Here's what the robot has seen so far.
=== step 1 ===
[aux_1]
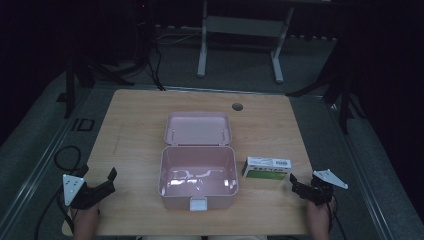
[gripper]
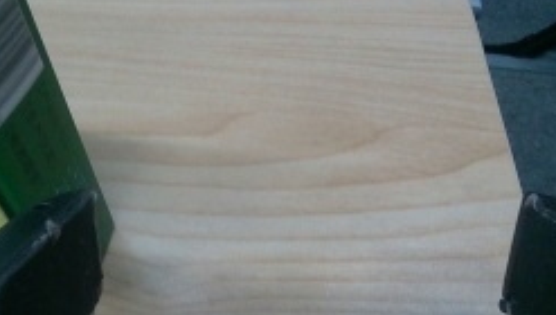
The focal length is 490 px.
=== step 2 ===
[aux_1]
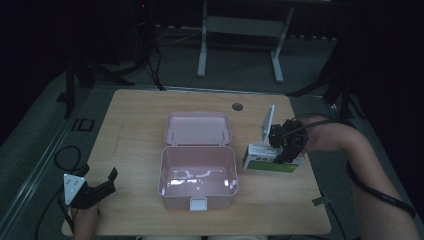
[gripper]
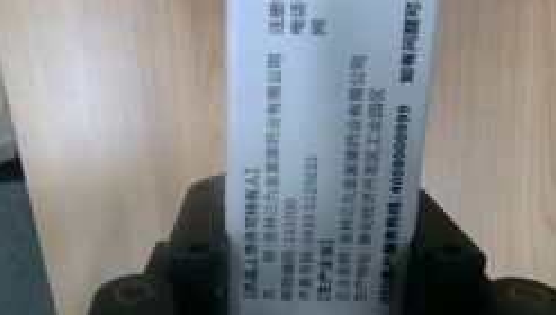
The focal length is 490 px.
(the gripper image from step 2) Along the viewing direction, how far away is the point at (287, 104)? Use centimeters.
7
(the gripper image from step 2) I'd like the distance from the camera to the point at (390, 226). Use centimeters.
8
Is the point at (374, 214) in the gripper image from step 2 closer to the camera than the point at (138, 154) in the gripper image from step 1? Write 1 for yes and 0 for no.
1
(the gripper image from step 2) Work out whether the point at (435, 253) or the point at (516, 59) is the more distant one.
point at (516, 59)
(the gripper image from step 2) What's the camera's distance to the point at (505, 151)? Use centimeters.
33
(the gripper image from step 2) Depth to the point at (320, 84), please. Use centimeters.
7
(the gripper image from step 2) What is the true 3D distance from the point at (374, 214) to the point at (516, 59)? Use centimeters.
29
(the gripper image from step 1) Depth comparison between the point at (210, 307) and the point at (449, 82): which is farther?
point at (449, 82)
